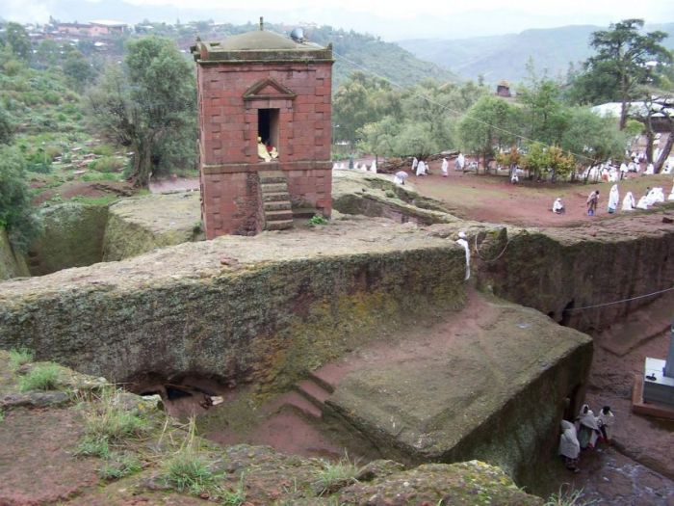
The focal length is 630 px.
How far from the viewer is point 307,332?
1080cm

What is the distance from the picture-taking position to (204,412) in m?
9.94

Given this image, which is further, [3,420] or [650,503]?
[650,503]

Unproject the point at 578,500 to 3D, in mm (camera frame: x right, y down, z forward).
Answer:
(4261, 4372, 11102)

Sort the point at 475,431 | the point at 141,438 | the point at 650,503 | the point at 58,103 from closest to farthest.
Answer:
the point at 141,438, the point at 475,431, the point at 650,503, the point at 58,103

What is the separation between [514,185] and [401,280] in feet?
50.8

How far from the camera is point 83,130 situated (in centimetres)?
4616

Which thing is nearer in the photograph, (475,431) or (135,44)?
(475,431)

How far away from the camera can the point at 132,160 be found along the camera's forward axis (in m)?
28.8

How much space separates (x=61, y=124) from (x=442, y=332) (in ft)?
140

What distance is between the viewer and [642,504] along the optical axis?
35.9ft

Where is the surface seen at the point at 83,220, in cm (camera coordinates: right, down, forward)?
(-828, -107, 2052)

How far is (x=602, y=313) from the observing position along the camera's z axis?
17609mm

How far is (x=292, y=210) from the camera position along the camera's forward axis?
593 inches

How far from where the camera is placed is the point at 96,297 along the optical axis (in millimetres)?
8625

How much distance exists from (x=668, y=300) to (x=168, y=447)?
1803 centimetres

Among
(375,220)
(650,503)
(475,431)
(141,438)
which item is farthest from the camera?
(375,220)

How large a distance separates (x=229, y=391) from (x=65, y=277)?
3.10 meters

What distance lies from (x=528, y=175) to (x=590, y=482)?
17425 millimetres

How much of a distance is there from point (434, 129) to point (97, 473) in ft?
109

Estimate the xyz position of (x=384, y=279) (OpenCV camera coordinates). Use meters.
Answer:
(0.88, 0.50, 11.62)

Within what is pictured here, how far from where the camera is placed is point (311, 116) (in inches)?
583

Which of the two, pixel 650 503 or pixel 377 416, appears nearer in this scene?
pixel 377 416
